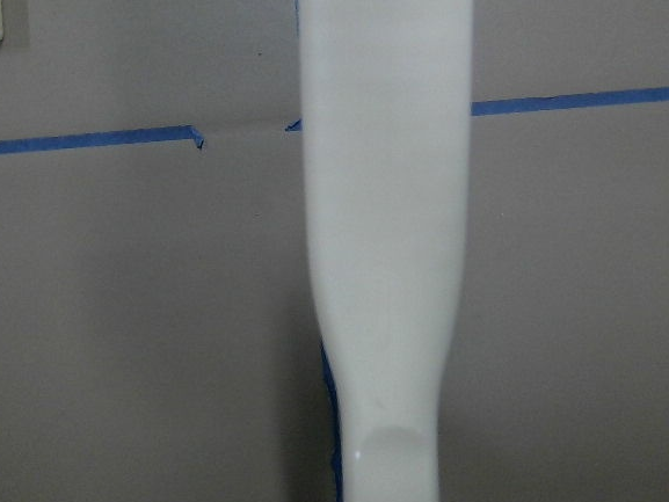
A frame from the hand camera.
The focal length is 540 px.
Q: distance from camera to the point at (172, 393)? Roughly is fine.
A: 16 inches
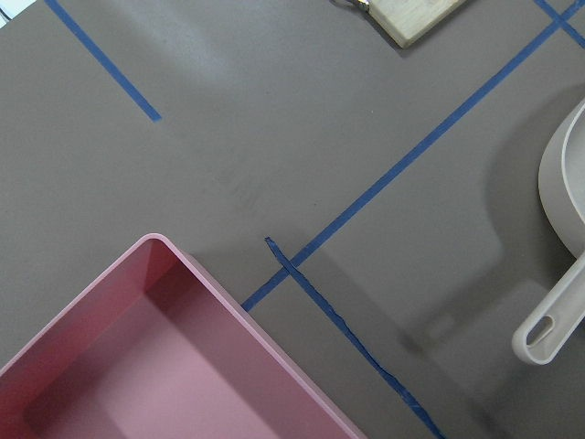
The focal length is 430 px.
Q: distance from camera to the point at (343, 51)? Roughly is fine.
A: 18 inches
